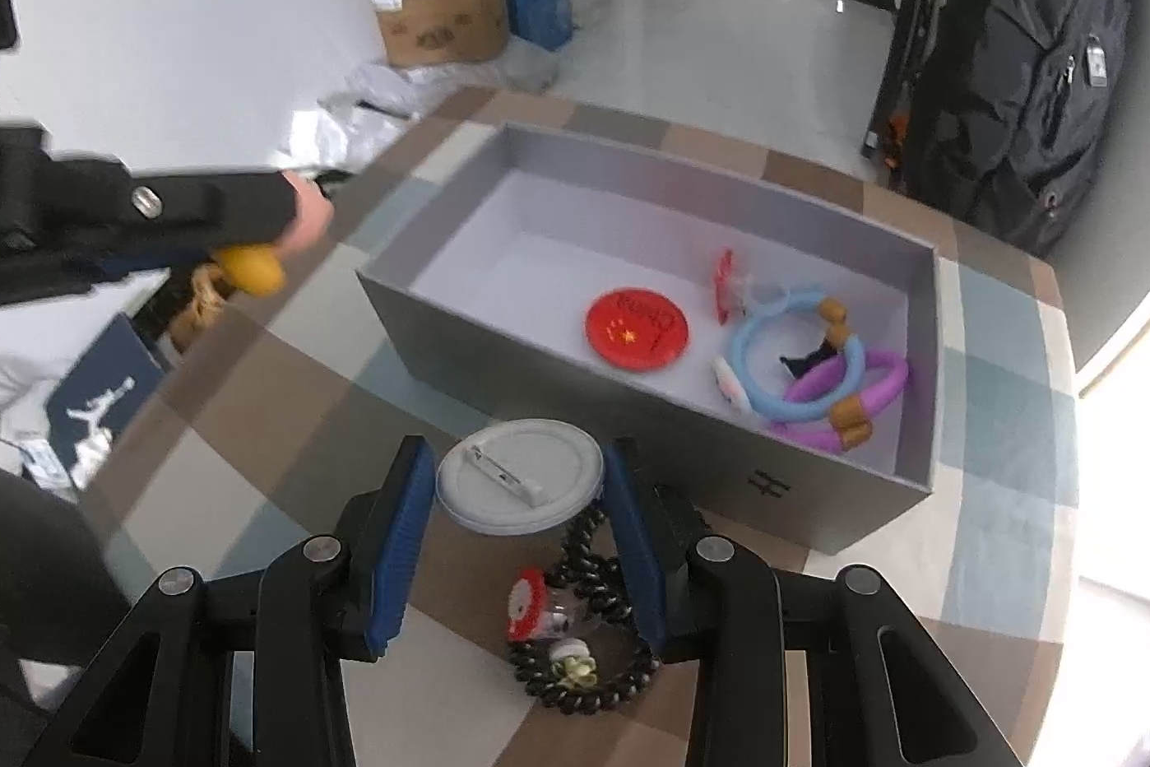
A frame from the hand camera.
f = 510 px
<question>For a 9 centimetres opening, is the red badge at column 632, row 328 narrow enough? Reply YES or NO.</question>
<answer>YES</answer>
